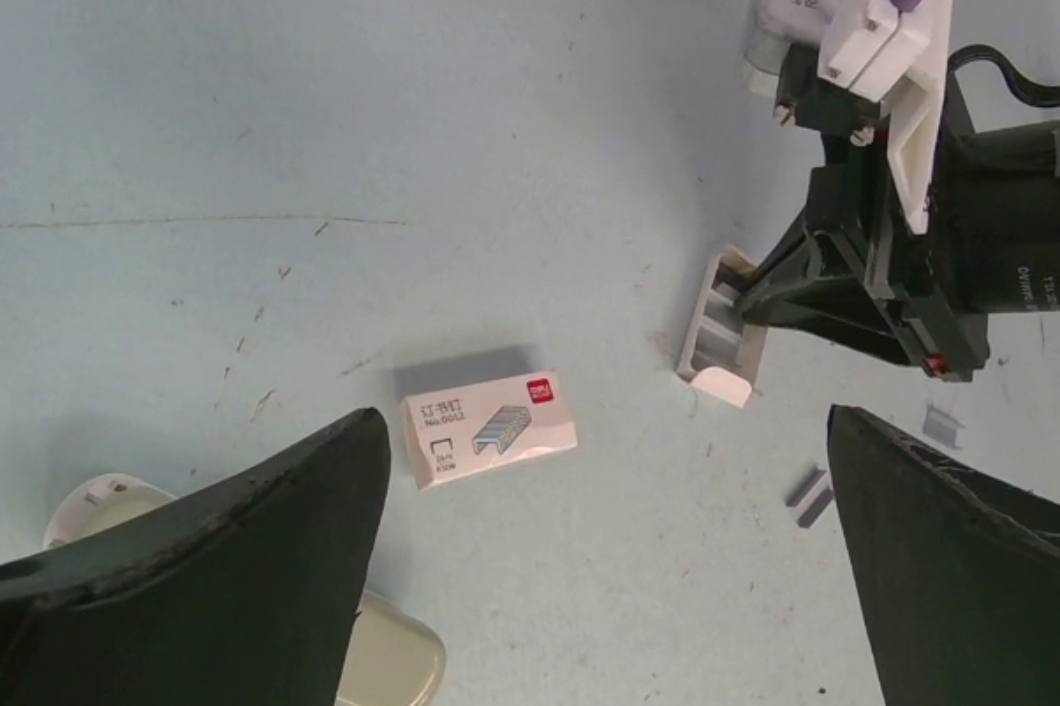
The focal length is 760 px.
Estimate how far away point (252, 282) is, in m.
0.240
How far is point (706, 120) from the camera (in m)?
0.343
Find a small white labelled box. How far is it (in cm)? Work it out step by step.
Position in the image: (493, 425)
Edge pixels: (407, 445), (565, 403)
Apparent size = √((565 − 407)² + (445 − 403)²) = 163 px
Real size ≈ 5.6 cm
Depth = focal length × real size ÷ apparent size = 760 × 5.6 ÷ 163 = 26.1 cm
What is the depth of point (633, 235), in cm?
31.5
